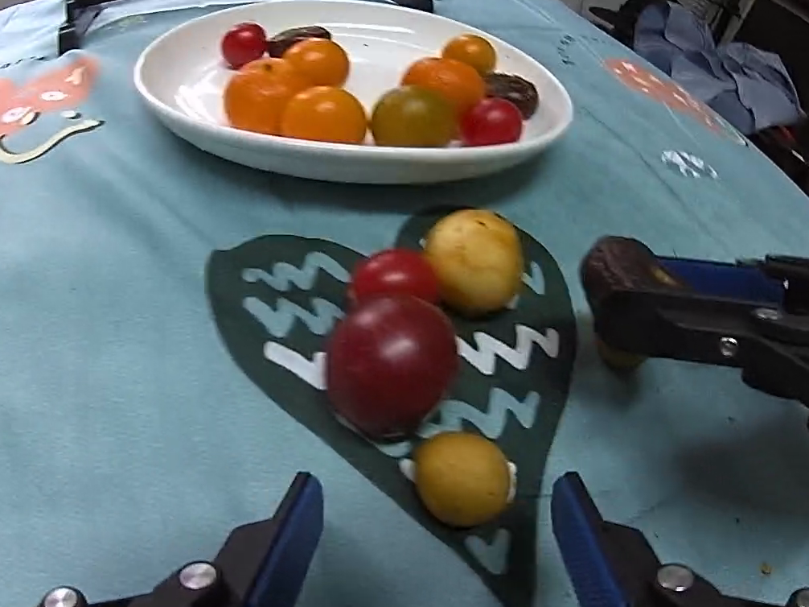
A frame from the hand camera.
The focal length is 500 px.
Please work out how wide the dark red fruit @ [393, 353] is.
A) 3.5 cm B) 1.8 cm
A
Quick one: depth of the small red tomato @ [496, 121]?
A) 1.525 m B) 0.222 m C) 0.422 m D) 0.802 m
B
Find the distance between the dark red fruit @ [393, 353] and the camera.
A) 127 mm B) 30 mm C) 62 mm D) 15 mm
A
